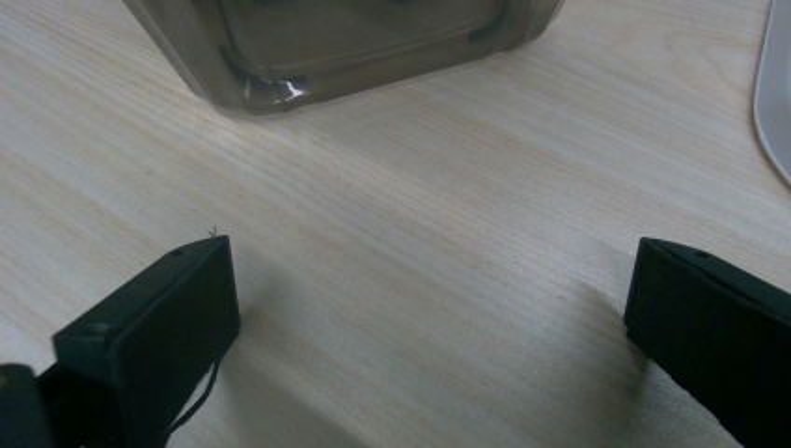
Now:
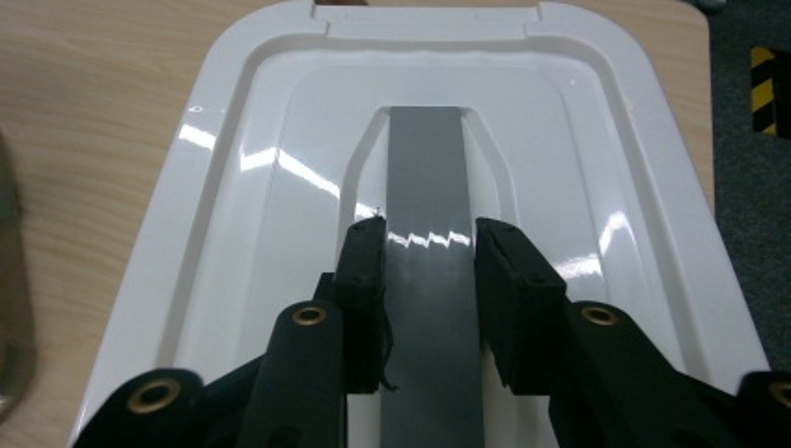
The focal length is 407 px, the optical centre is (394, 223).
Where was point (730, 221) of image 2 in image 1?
out of view
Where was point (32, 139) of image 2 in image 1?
out of view
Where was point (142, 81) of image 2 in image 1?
out of view
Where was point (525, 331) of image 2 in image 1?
on the gripper
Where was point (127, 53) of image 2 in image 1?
out of view
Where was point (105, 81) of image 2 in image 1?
out of view
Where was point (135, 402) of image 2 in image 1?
on the gripper
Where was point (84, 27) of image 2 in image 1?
out of view
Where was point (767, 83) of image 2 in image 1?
out of view
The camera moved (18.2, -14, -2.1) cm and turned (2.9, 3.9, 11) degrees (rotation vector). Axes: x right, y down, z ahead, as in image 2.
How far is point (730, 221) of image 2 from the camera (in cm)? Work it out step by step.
Match in image 1: out of view, so can't triangulate
Depth ≈ 92.7 cm
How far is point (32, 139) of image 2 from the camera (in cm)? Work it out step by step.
Match in image 1: out of view, so can't triangulate
Depth ≈ 24.2 cm
